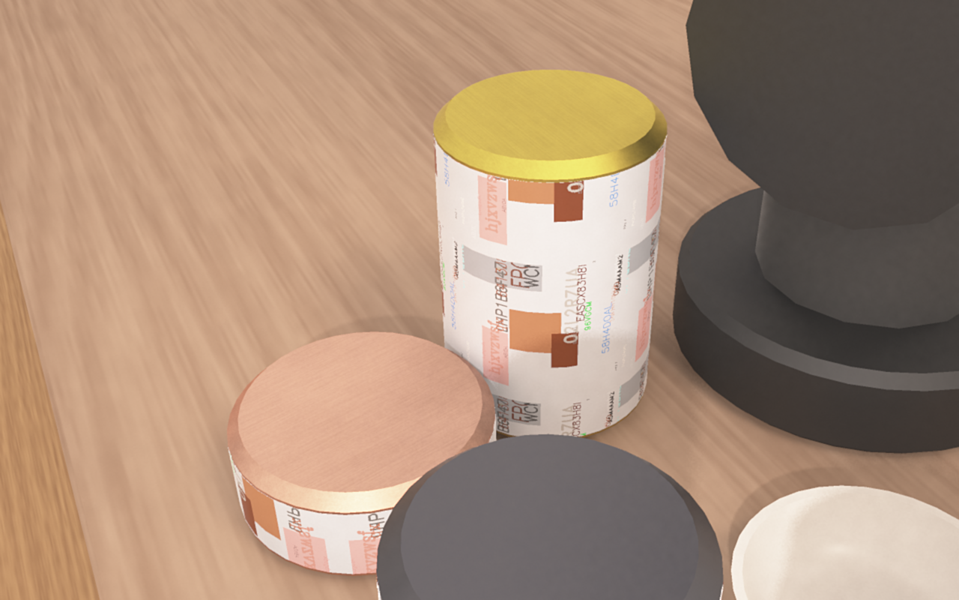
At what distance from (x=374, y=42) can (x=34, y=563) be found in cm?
86.8

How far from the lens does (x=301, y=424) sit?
13.16 inches

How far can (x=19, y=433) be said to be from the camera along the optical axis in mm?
1443

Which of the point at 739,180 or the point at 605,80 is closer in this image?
the point at 605,80

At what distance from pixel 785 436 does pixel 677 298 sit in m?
0.067

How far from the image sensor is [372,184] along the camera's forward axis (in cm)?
53.1

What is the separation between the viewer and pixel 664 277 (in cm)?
45.8

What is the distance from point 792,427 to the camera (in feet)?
1.214

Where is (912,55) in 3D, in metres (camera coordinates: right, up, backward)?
(0.119, 0.067, -0.295)

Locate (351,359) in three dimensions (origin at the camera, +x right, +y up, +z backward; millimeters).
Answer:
(-43, -20, -360)

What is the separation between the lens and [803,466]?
364 mm

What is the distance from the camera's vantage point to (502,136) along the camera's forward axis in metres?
0.326

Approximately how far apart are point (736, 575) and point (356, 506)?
109 millimetres

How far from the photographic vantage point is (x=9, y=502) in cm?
133.7

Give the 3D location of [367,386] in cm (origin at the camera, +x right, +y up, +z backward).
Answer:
(-3.6, -2.8, -34.9)

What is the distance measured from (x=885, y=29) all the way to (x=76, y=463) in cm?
29.4

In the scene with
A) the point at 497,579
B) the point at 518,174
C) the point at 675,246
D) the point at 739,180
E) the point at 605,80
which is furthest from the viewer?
the point at 739,180

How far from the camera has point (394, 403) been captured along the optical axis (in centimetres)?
34.1

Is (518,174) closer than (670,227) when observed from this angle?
Yes

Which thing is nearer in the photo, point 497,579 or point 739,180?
point 497,579

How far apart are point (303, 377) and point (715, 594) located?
21.7cm

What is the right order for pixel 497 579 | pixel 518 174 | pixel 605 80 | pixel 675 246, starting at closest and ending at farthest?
pixel 497 579 → pixel 518 174 → pixel 605 80 → pixel 675 246
